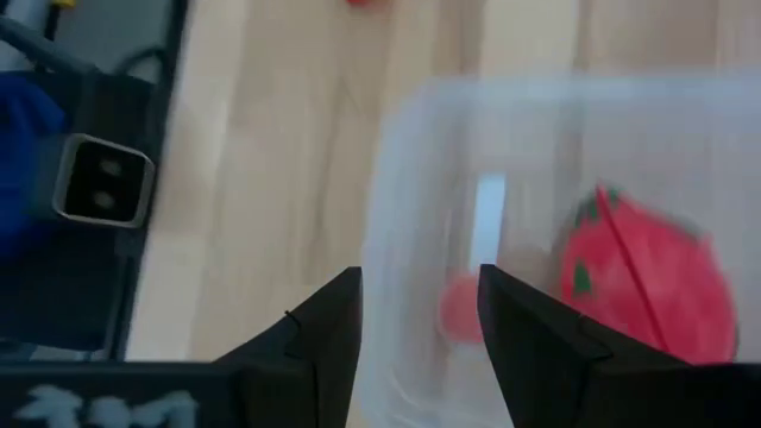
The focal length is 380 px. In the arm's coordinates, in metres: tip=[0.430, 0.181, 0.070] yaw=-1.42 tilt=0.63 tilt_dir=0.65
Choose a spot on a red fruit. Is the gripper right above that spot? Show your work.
Red fruit: pixel (643, 281)
Going straight down, the gripper lands at: (455, 284)
Gap right in the picture ≈ 0.061 m
Gap up in the picture ≈ 0.001 m
Picture right, in the arm's axes = (cos(yaw), sin(yaw)) = (cos(-1.42), sin(-1.42)) = (0.150, -0.989)
Picture up, in the arm's axes = (-sin(yaw), cos(yaw)) = (0.989, 0.150)
Move = gap right × picture right + gap up × picture up = 0.061 × (0.150, -0.989) + 0.001 × (0.989, 0.150) = (0.010, -0.060) m
New position = tip + move = (0.430, 0.181) + (0.010, -0.060) = (0.440, 0.121) m
Distance to move = √(0.010² + (-0.060)²) = 0.061 m
Lined up (within 0.02 m)? 0.061 ≥ 0.02, so no
